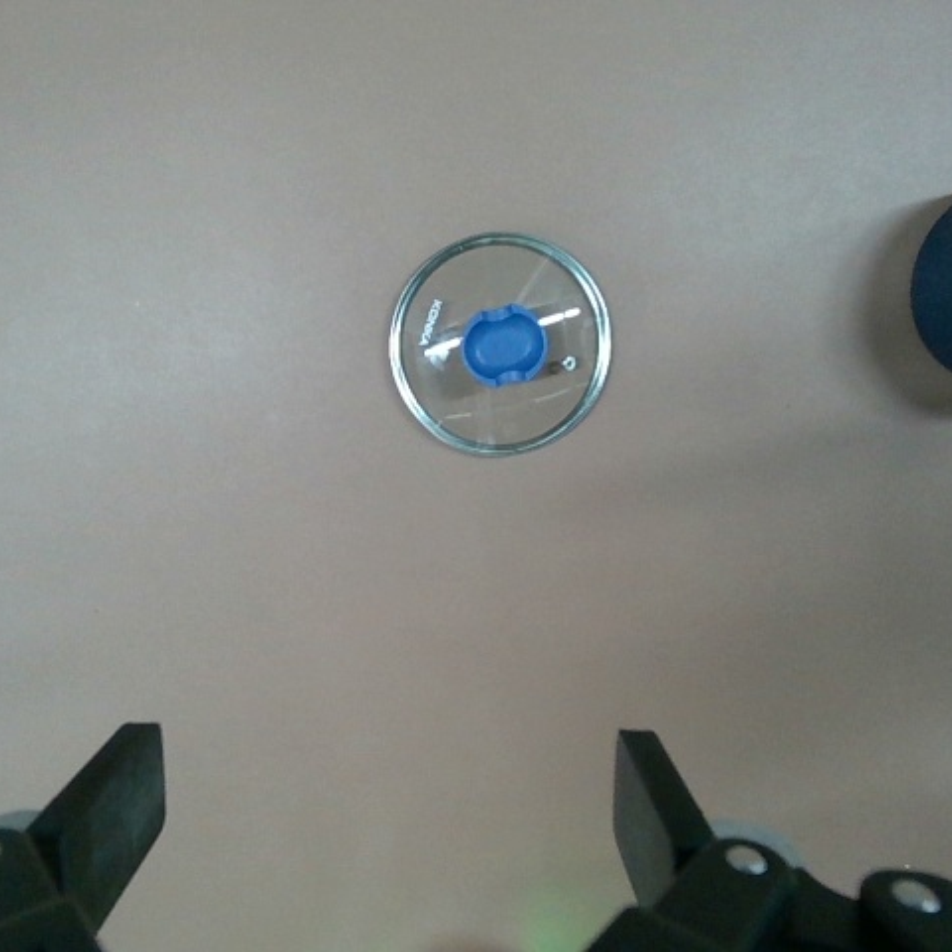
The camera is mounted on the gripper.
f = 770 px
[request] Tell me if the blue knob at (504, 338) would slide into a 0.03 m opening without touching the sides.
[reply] no
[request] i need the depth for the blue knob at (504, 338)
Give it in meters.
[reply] 0.554 m
